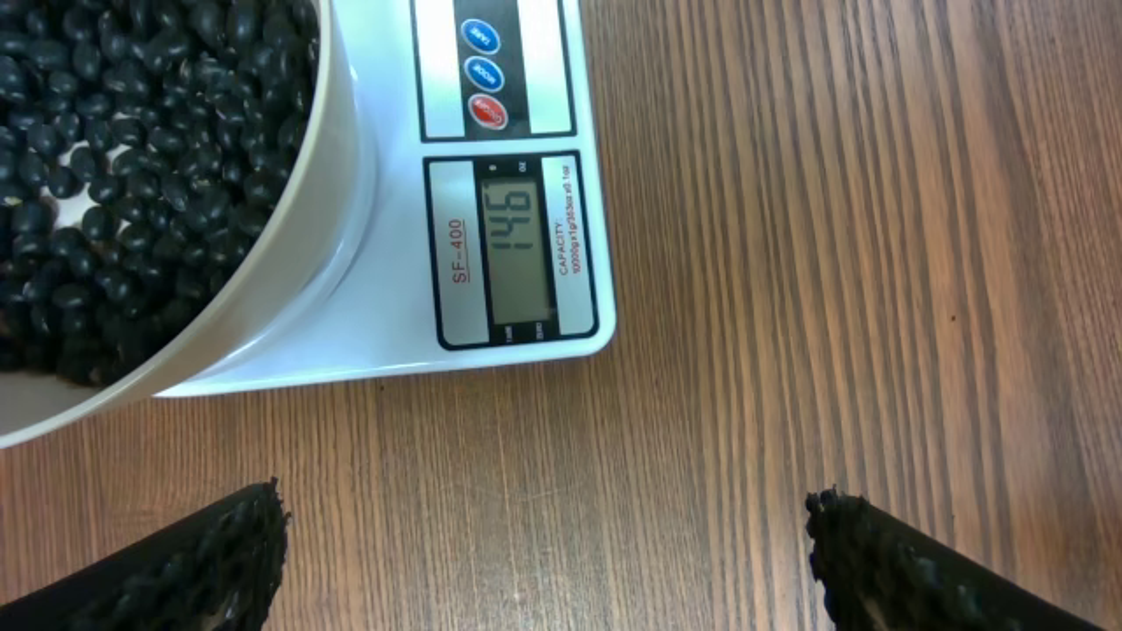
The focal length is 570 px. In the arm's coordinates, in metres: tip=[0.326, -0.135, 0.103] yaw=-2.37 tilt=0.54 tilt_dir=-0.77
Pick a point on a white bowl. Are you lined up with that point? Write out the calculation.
White bowl: pixel (263, 295)
Where the gripper would land: (564, 432)
Error right in the picture: about -0.067 m
Error up in the picture: about 0.040 m
Picture right, in the arm's axes = (cos(yaw), sin(yaw)) = (cos(-2.37), sin(-2.37)) = (-0.717, -0.697)
Picture up, in the arm's axes = (-sin(yaw), cos(yaw)) = (0.697, -0.717)
Move = error right * picture right + error up * picture up = -0.067 * (-0.717, -0.697) + 0.040 * (0.697, -0.717) = (0.076, 0.018) m
Goal = tip + move = (0.326, -0.135) + (0.076, 0.018) = (0.402, -0.117) m
Length of the move = sqrt(0.076^2 + 0.018^2) = 0.078 m
Lined up (within 0.02 m)? 0.078 >= 0.02, so no
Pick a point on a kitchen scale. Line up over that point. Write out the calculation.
Kitchen scale: pixel (461, 283)
Where the gripper would land: (564, 432)
Error right in the picture: about -0.035 m
Error up in the picture: about 0.053 m
Picture right, in the arm's axes = (cos(yaw), sin(yaw)) = (cos(-2.37), sin(-2.37)) = (-0.717, -0.697)
Picture up, in the arm's axes = (-sin(yaw), cos(yaw)) = (0.697, -0.717)
Move = error right * picture right + error up * picture up = -0.035 * (-0.717, -0.697) + 0.053 * (0.697, -0.717) = (0.062, -0.014) m
Goal = tip + move = (0.326, -0.135) + (0.062, -0.014) = (0.388, -0.149) m
Length of the move = sqrt(0.062^2 + (-0.014)^2) = 0.064 m
Lined up already (within 0.02 m)? 0.064 >= 0.02, so no
